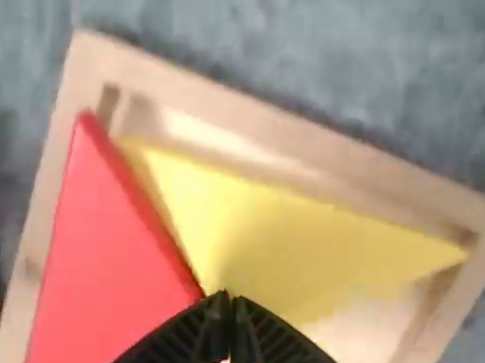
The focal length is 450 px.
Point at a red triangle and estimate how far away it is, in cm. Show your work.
Location: (118, 277)
Edges: (48, 258), (199, 289)
Size in pixels = sqrt((199 - 48)^2 + (289 - 258)^2) = 154 px
Actual size ≈ 4.2 cm
Depth = focal length * actual size / size in pixels = 450 * 4.2 / 154 = 12.3 cm
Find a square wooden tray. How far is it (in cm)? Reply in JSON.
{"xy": [140, 93], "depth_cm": 11.2}
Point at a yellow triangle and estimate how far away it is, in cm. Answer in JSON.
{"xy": [284, 250], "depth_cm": 12.3}
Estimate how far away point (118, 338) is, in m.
0.131
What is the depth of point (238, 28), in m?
0.114
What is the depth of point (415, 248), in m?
0.121
